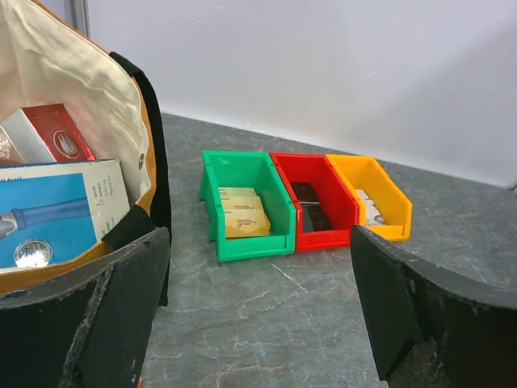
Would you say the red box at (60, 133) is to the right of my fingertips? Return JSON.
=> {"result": false}
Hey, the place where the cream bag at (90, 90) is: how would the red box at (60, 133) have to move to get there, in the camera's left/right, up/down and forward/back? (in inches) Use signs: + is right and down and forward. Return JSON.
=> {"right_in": 2.4, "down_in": -1.3, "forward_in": -2.0}
